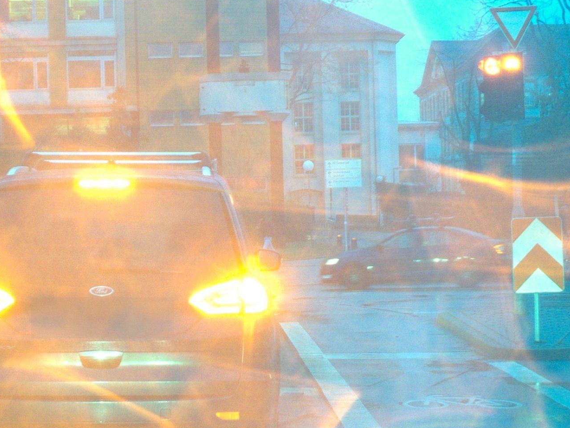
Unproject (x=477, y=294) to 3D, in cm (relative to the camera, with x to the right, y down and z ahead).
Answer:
(194, 81, 1538)

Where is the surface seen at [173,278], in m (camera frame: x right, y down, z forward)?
(-0.55, 0.32, 7.57)

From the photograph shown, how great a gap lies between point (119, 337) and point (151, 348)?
6.5 inches

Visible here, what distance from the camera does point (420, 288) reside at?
15.5m

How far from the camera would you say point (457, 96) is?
608 inches

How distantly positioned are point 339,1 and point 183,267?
1142cm

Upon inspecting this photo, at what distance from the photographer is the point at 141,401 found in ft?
24.6

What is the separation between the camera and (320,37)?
18546mm

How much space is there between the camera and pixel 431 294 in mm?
15496

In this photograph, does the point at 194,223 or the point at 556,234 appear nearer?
the point at 194,223

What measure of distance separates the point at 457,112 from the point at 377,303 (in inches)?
82.3

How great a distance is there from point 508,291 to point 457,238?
10.7ft

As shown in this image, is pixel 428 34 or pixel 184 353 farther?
pixel 428 34

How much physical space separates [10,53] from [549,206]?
684 cm

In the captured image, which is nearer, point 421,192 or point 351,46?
point 421,192

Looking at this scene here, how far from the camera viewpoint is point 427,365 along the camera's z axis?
50.5 feet

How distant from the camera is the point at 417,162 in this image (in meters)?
15.4

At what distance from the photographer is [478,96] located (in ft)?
50.5

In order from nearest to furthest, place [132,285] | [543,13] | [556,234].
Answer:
[132,285] < [556,234] < [543,13]

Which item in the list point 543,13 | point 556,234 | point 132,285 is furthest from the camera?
point 543,13

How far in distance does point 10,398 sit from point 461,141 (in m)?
8.69

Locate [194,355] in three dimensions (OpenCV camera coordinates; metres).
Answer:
(-0.45, 0.70, 7.50)

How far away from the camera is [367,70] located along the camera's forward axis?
735 inches
